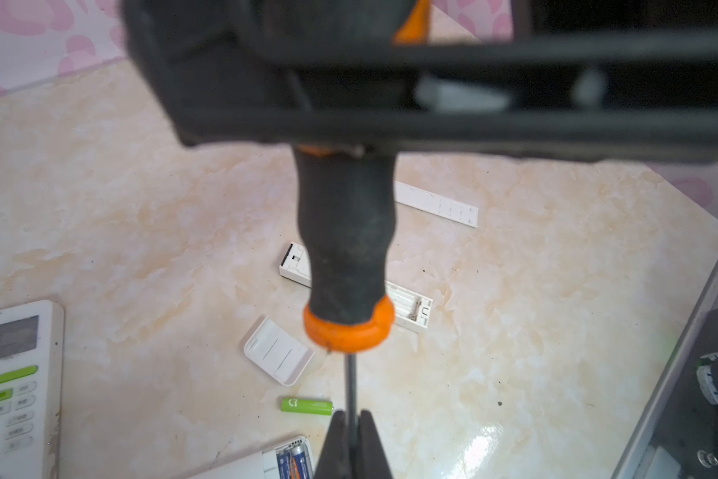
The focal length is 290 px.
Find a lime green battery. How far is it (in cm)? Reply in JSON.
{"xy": [292, 405], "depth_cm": 24.4}
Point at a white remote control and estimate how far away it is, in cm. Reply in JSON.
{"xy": [5, 427], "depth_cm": 20.7}
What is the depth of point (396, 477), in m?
0.240
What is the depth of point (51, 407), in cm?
22.0
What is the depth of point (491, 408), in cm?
27.2
